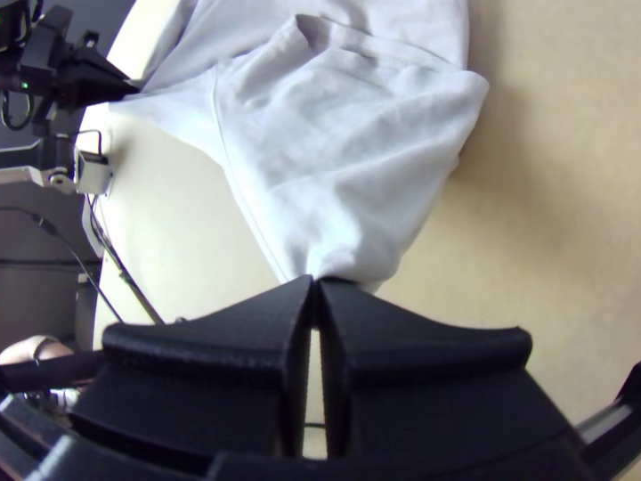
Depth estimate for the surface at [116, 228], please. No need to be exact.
42 cm
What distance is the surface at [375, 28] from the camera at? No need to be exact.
20 cm
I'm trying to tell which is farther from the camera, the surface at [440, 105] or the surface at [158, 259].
the surface at [158, 259]
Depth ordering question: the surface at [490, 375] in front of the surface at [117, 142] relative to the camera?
yes
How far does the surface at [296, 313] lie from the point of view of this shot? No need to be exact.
7 cm
